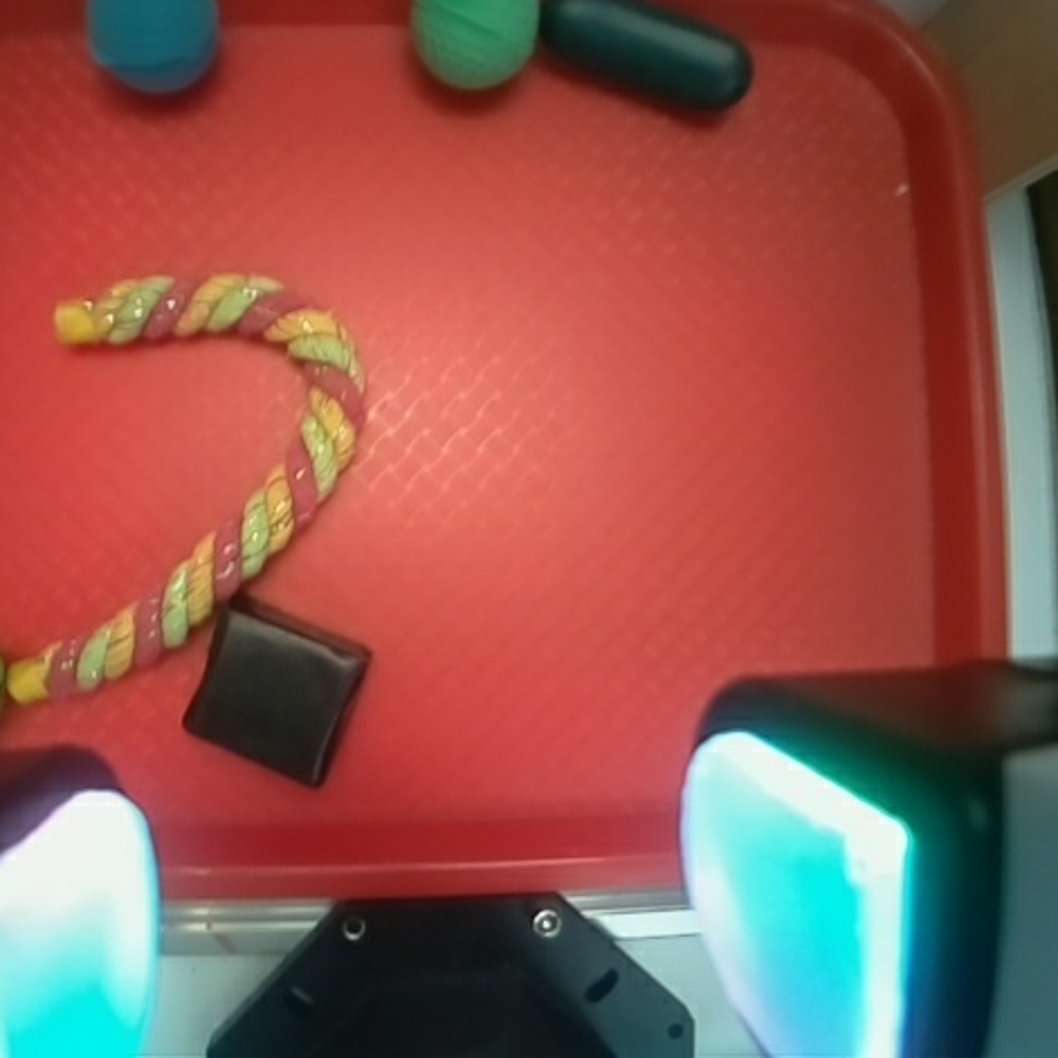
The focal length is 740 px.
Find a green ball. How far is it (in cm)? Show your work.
Pixel: (472, 25)
Edges: (414, 34), (535, 34)
Size in the image = 535 - 414 = 121 px
Physical size ≈ 3.7 cm
Depth = focal length * physical size / size in the image = 740 * 3.7 / 121 = 22.6 cm
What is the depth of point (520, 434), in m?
0.242
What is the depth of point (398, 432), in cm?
24.0
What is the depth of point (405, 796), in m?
0.236
